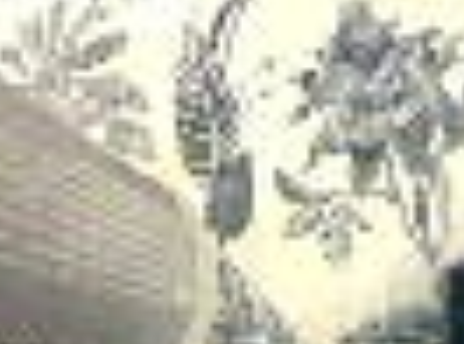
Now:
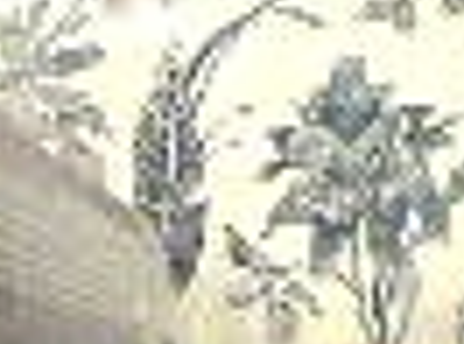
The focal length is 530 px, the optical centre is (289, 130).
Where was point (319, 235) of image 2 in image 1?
[357, 161]
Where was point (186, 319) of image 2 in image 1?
[252, 257]
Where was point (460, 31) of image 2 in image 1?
out of view
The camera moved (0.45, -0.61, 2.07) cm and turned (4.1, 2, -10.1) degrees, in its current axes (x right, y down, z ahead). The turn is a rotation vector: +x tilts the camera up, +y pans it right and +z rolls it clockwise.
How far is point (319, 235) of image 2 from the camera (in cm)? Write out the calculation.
In image 1: (357, 161)
Lens distortion: small
Without the rotation = (357, 161) rotated by (-4.1, -2, 10.1) degrees = (329, 209)
Shift in y = 209 - 235 = -26 px
Pixels from centre = 209 - 130 = 79 px
Depth = (focal length · move down - pixels from centre · move ahead) / shift = (530 · (-0.61) - 79 · 2.07) / (-26) = (-323.3 - 163.53) / (-26) = -486.83 / (-26) = 18.7 cm
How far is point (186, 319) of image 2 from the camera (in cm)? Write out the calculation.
In image 1: (252, 257)
Lens distortion: too large to triangulate
Estimated depth ≈ 17.9 cm
